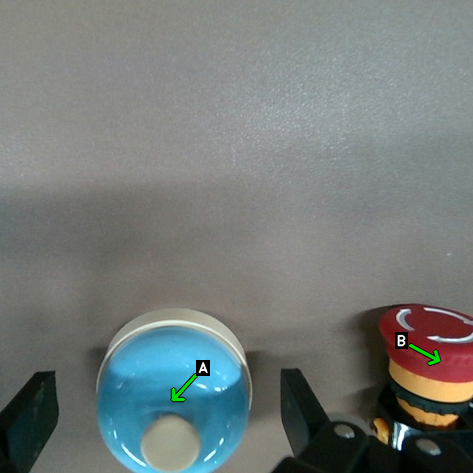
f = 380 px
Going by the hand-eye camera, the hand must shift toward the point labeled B up.
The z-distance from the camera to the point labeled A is 13.1 centimeters.
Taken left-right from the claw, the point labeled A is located 0.4 centimeters to the right.
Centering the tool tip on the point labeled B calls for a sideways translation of 9.4 centimeters to the right.
